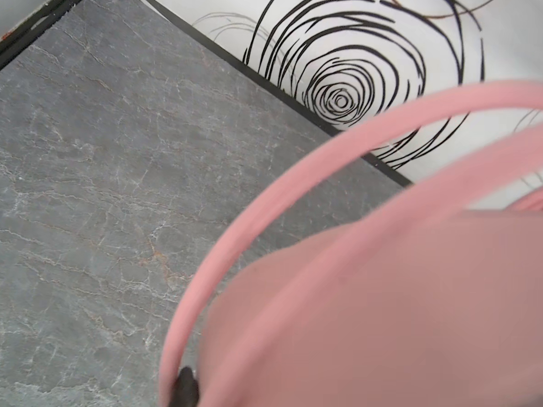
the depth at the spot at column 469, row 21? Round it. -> 40 cm
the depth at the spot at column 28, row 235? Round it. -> 26 cm
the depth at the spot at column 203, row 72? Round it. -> 43 cm
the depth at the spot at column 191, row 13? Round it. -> 46 cm
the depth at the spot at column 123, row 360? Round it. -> 27 cm
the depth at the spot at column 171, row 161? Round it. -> 36 cm
